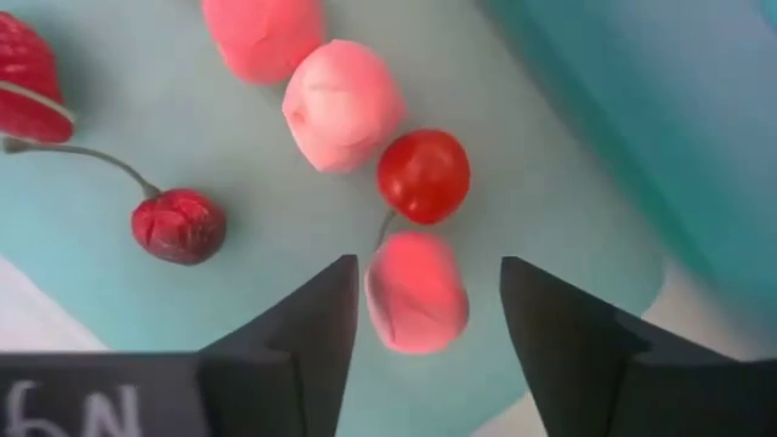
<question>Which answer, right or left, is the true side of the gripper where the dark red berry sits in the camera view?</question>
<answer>left</answer>
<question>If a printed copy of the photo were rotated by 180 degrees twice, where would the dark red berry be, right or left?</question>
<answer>left</answer>
